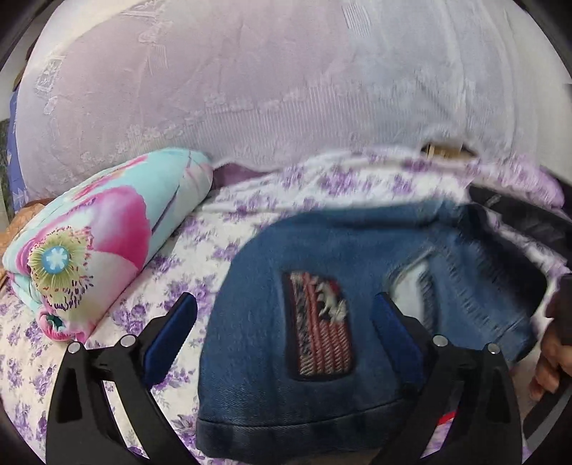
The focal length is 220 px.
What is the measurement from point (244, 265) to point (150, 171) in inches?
11.15

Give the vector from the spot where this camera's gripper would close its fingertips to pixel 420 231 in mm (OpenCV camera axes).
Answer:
(95, -37, 1)

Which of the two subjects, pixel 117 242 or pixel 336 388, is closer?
pixel 336 388

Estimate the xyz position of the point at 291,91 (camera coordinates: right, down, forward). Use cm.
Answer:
(1.5, -28.4, 36.5)

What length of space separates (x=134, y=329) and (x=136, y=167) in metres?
0.27

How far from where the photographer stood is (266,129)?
41.4 centimetres

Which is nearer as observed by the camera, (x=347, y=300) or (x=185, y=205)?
(x=347, y=300)

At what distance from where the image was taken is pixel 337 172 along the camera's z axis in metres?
0.36

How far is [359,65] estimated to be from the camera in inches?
12.27

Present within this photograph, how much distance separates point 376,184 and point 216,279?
28.2 cm

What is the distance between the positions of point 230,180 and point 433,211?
439 mm

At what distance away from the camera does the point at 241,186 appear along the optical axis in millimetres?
459

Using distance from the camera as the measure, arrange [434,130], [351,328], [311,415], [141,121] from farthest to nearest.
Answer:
[141,121] > [434,130] > [351,328] > [311,415]

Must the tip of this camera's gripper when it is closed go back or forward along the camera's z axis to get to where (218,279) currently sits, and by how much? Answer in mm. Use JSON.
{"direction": "forward", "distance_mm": 118}

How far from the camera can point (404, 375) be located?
63mm

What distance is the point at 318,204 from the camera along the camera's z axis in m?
0.34

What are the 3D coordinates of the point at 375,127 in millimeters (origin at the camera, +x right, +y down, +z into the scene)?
(179, -210, 364)

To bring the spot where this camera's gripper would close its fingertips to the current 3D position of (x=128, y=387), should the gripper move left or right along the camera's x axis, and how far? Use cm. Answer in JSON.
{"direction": "left", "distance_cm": 4.5}

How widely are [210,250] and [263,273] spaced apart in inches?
7.70

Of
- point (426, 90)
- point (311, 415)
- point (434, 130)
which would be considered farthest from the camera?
point (434, 130)

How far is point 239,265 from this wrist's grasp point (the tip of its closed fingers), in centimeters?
3.2

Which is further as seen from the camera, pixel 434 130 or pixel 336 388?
pixel 434 130

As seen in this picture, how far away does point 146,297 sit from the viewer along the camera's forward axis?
0.21m

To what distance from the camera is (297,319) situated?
0.10 meters

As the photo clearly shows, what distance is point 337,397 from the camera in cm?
7.5

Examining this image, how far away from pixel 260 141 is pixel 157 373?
0.45m

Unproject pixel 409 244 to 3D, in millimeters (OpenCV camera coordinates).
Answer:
(83, 6, 128)
